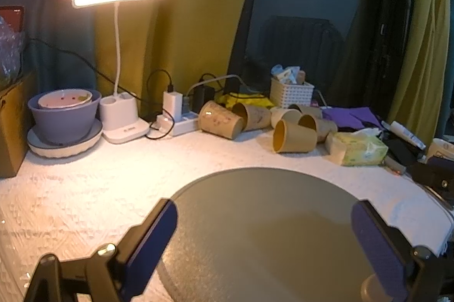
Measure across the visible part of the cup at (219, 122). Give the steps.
Actual span ~ 6.2 cm
Edge pixels: (214, 133), (227, 109)
Apparent span = sqrt((227 - 214)**2 + (133 - 109)**2) = 27 px
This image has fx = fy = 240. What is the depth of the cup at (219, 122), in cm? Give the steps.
Depth = focal length * actual span / apparent span = 240 * 6.2 / 27 = 55.1 cm
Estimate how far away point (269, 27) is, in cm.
70.6
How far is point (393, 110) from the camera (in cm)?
108.4
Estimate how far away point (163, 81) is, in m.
0.504
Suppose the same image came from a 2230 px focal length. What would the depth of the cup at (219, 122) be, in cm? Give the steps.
Depth = focal length * actual span / apparent span = 2230 * 6.2 / 27 = 512.1 cm
